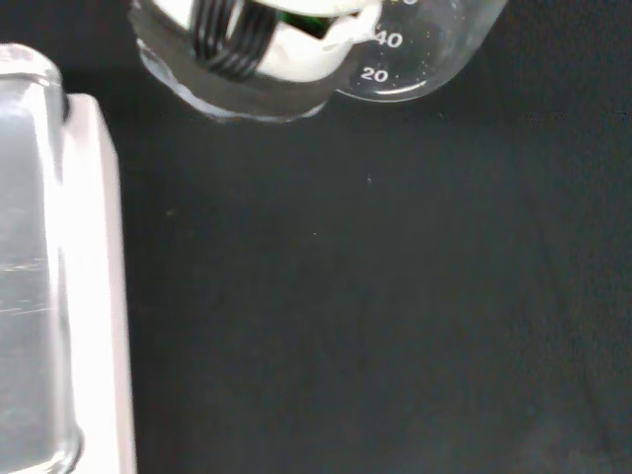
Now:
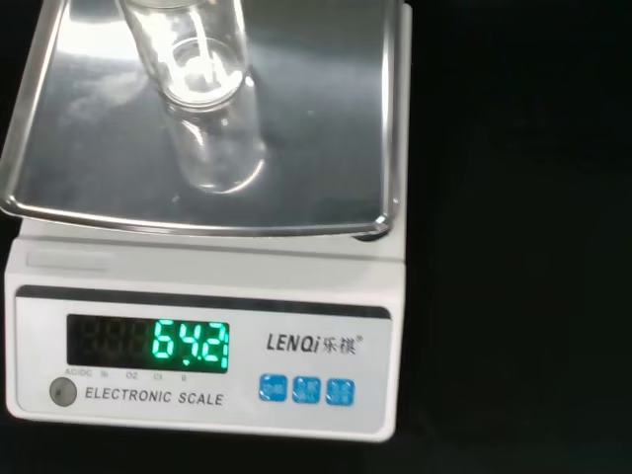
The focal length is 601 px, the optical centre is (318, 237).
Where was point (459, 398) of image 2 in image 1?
out of view
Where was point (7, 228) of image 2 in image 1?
out of view
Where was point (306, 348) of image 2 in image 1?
out of view
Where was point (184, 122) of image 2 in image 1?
out of view
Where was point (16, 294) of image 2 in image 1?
out of view
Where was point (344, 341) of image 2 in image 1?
out of view
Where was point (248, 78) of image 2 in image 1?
out of view
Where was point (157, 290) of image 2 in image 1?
out of view
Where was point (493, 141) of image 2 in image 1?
[246, 261]
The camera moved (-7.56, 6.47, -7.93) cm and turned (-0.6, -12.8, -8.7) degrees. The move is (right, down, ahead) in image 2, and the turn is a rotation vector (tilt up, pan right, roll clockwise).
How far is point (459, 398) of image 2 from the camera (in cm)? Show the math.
In image 1: out of view, so can't triangulate
Estimated depth ≈ 31.4 cm
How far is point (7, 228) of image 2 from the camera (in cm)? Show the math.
In image 1: out of view, so can't triangulate
Estimated depth ≈ 31.1 cm
